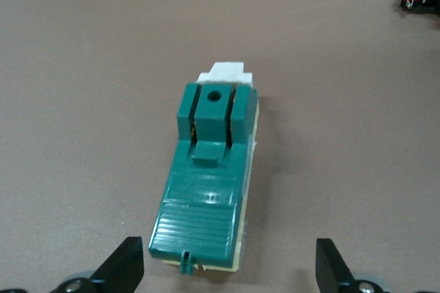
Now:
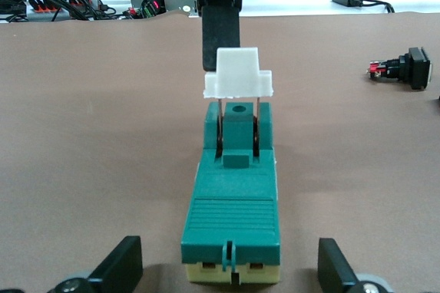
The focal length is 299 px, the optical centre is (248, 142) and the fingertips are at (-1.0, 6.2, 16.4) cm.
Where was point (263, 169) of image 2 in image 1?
[230, 171]
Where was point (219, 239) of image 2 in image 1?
[179, 248]
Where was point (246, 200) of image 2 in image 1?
[208, 207]
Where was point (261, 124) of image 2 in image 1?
[233, 121]
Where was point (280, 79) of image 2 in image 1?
[290, 6]
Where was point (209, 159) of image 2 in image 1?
[181, 155]
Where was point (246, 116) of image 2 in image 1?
[220, 109]
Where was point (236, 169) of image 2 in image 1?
[205, 168]
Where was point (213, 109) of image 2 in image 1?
[188, 97]
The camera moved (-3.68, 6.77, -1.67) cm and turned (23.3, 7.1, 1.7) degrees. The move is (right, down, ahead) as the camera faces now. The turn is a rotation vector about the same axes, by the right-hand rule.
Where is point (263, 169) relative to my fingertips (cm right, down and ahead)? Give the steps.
Match in image 1: (230, 171)
Lens distortion: small
Corrected for the turn = (230, 171) rotated by (-23.3, -7.1, -1.7) degrees = (190, 310)
Parallax in y = 310 - 169 = 141 px
Pixels from centre = 310 - 142 = 168 px
Depth = (focal length × move down - pixels from centre × move ahead) / parallax = (299 × 6.77 - 168 × (-1.67)) / 141 = (2024.23 - (-280.56)) / 141 = 2304.79 / 141 = 16.3 cm
Right of the camera = (x - centre x) × depth / focal length = (263 - 248) × 16.3 / 299 = 0.8 cm
Down from the camera = (y - centre y) × depth / focal length = (169 - 142) × 16.3 / 299 = 1.5 cm
Offset = (right, down, depth) - fingertips = (0.8, 1.5, 16.3) - (-1.0, 6.2, 16.4) = (1.8, -4.7, -0.1) cm
Between the fingers? no
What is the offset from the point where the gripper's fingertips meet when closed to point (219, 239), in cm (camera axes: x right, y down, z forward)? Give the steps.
Match in image 1: (179, 248)
Lens distortion: small
Corrected for the turn = (179, 248) rotated by (-23.3, -7.1, -1.7) degrees = (117, 433)
Parallax in y = 433 - 239 = 194 px
Pixels from centre = 433 - 142 = 291 px
Depth = (focal length × move down - pixels from centre × move ahead) / parallax = (299 × 6.77 - 291 × (-1.67)) / 194 = (2024.23 - (-485.97)) / 194 = 2510.2 / 194 = 12.9 cm
Right of the camera = (x - centre x) × depth / focal length = (219 - 248) × 12.9 / 299 = -1.3 cm
Down from the camera = (y - centre y) × depth / focal length = (239 - 142) × 12.9 / 299 = 4.2 cm
Offset = (right, down, depth) - fingertips = (-1.3, 4.2, 12.9) - (-1.0, 6.2, 16.4) = (-0.3, -2.0, -3.5) cm
Between the fingers? no
